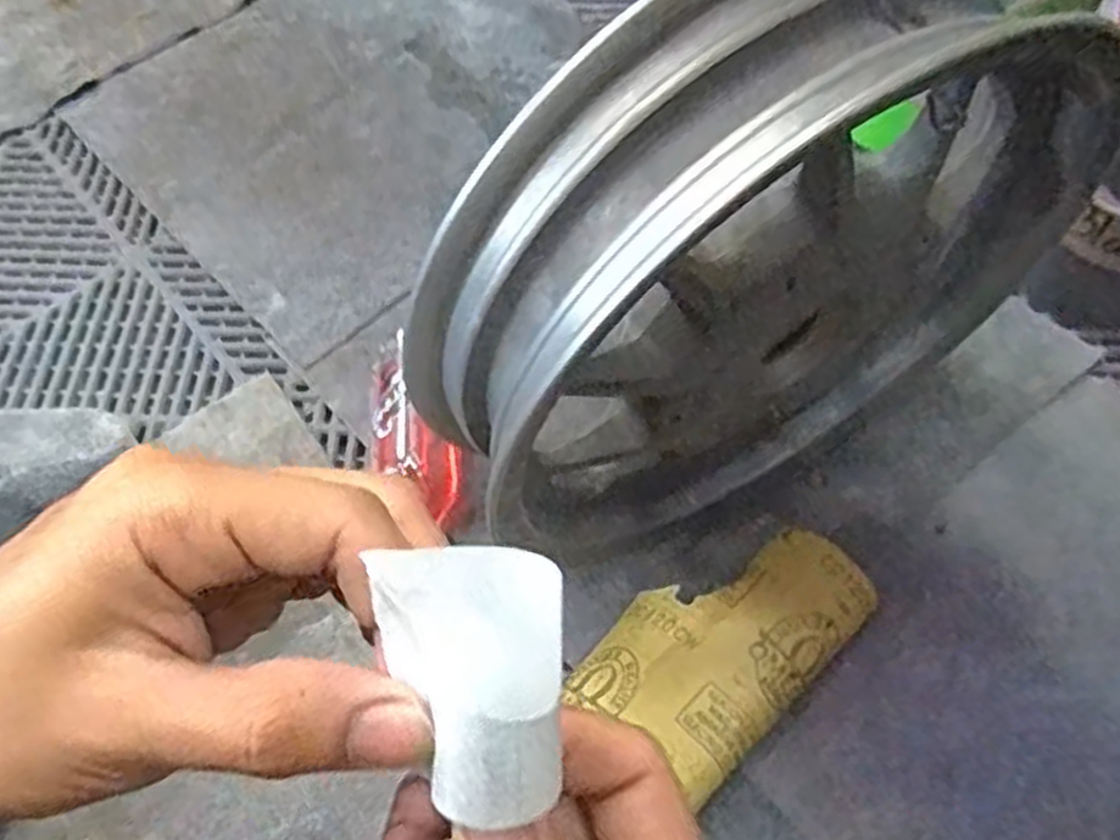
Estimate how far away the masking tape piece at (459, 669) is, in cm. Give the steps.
Edges: (463, 545), (463, 828)
Actual size ≈ 5.2 cm
Size in the image = 828 − 545 = 283 px
Focal length ≈ 930 px
Distance from the camera = focal length × actual size ÷ size in the image = 930 × 5.2 ÷ 283 = 17.1 cm
